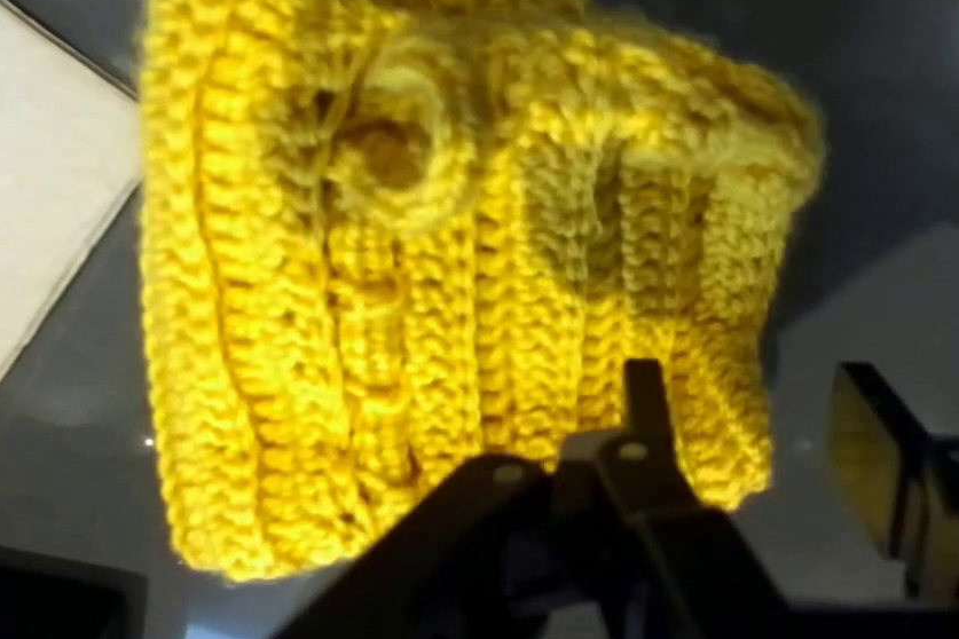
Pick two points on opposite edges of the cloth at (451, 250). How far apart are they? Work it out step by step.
True size ~ 13.4 cm
Edges: (140, 250), (784, 250)
Size in pixels = 784 - 140 = 644 px
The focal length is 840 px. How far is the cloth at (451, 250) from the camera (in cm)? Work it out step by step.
Depth = focal length * true size / size in pixels = 840 * 13.4 / 644 = 17.5 cm
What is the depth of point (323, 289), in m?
0.162
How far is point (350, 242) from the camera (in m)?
0.160
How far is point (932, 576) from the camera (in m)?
0.124
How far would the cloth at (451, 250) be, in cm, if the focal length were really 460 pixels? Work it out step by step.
Depth = focal length * true size / size in pixels = 460 * 13.4 / 644 = 9.6 cm
